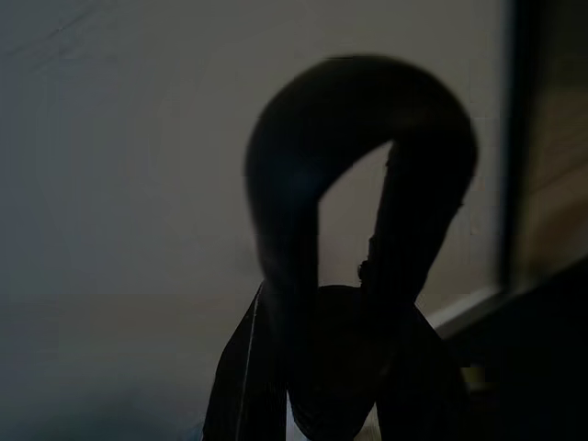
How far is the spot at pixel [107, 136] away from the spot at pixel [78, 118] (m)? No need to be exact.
0.02 meters.

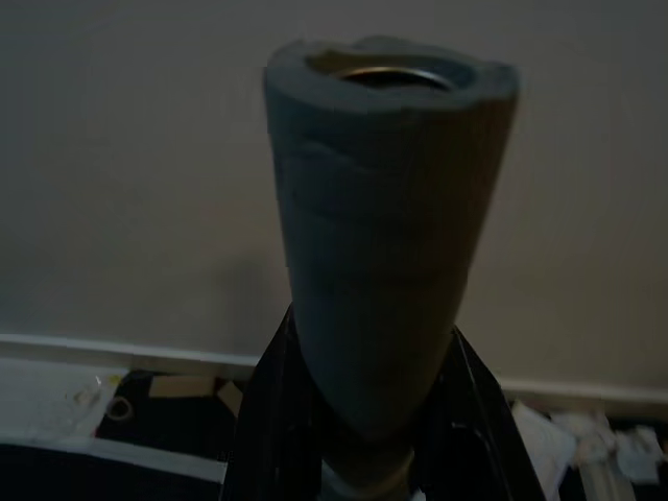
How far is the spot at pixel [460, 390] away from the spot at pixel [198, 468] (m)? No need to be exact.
0.83 meters.

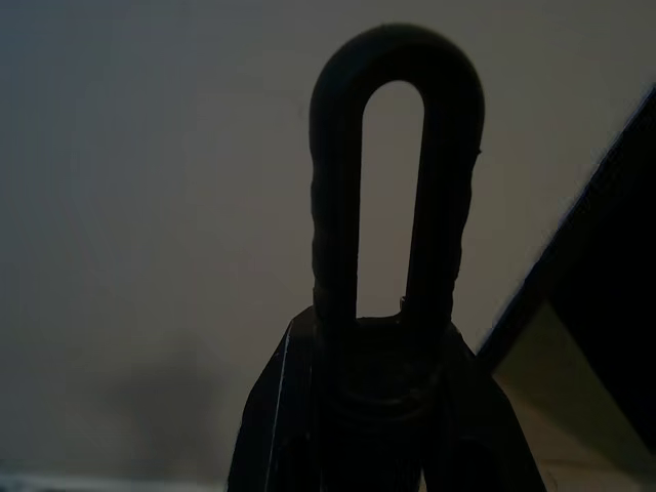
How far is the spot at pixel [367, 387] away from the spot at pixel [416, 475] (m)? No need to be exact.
0.02 meters.

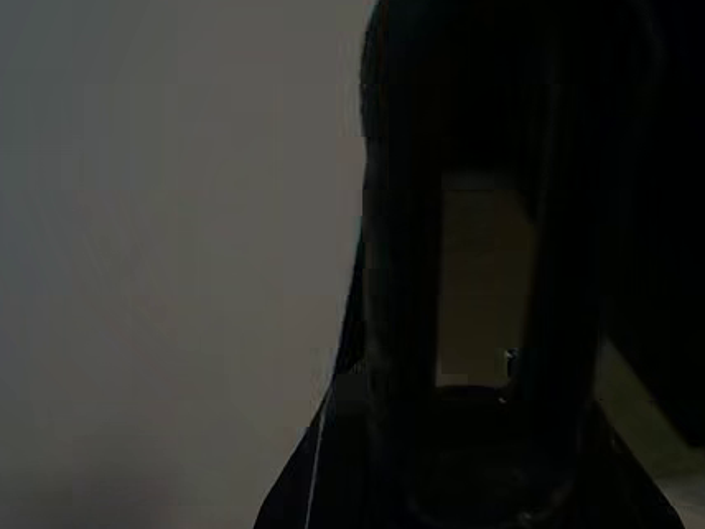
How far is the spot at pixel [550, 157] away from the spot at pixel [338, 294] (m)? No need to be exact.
0.38 meters.

